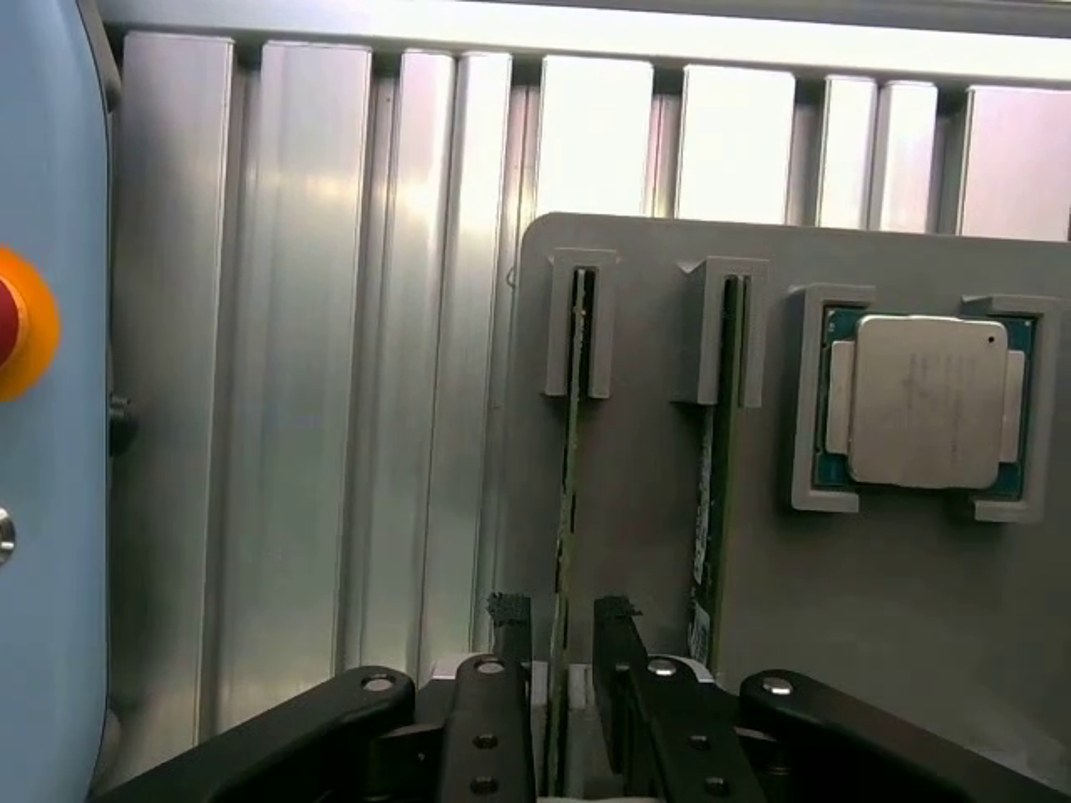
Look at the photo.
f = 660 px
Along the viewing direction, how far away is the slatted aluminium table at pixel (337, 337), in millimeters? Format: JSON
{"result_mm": 185}
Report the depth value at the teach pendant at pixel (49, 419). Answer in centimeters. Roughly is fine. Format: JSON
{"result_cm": 15}
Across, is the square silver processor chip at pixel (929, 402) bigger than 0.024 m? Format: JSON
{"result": true}
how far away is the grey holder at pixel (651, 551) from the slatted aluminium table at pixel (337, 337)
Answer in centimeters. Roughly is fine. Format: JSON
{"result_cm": 11}
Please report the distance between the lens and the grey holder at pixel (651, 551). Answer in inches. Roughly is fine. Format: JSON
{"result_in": 7}
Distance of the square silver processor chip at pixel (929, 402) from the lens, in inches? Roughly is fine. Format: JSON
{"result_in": 6}
